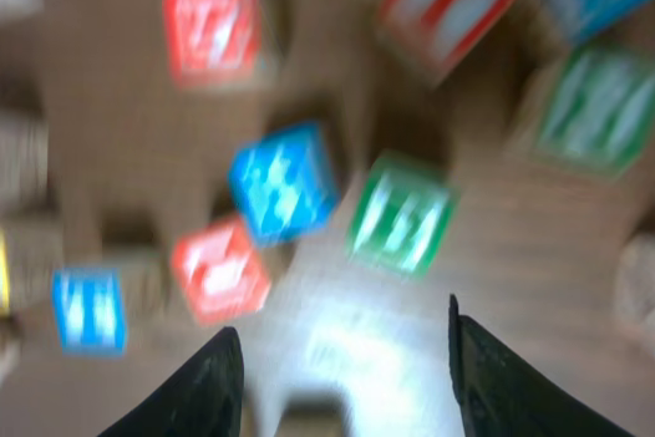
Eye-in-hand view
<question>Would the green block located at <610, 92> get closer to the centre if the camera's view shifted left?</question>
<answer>no</answer>
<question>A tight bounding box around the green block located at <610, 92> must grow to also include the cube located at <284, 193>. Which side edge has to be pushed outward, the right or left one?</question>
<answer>left</answer>
